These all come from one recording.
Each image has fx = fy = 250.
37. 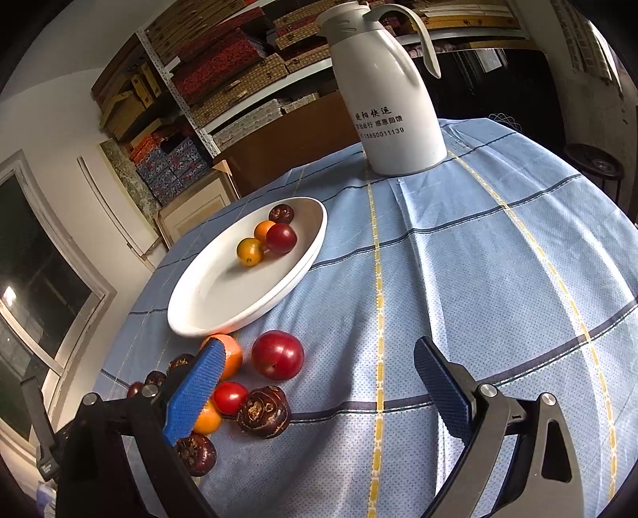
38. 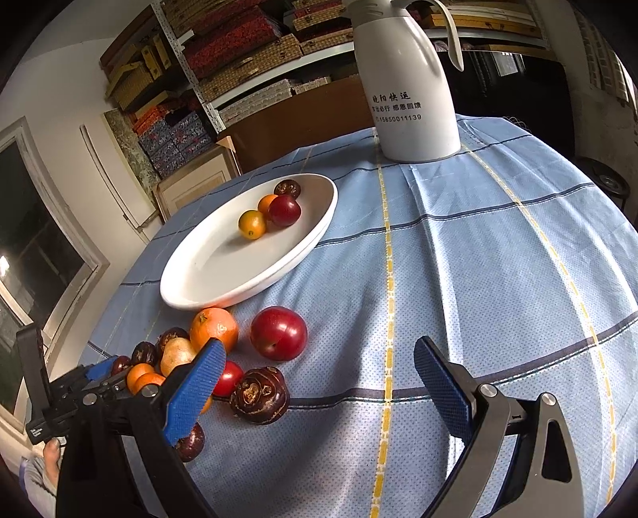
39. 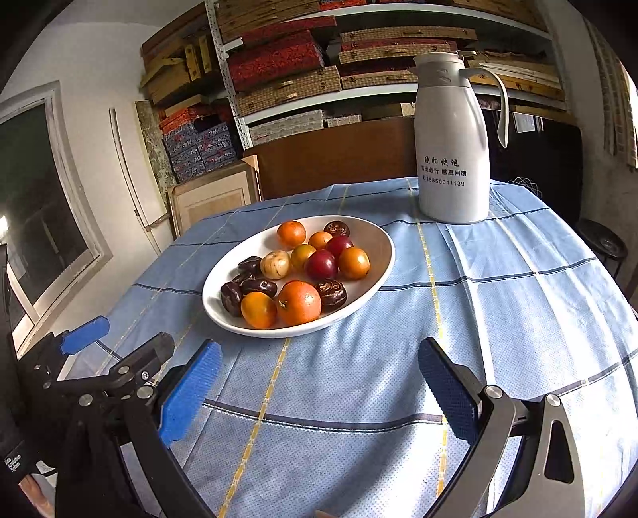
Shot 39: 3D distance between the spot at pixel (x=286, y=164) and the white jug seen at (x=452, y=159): 39.2 inches
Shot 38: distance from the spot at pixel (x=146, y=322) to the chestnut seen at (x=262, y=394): 10.8 inches
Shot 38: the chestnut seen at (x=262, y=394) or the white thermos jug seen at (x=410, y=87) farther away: The white thermos jug
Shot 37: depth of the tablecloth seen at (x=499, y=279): 6.2 inches
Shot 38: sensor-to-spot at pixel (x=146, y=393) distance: 2.4 inches
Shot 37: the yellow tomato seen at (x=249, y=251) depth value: 12.2 inches
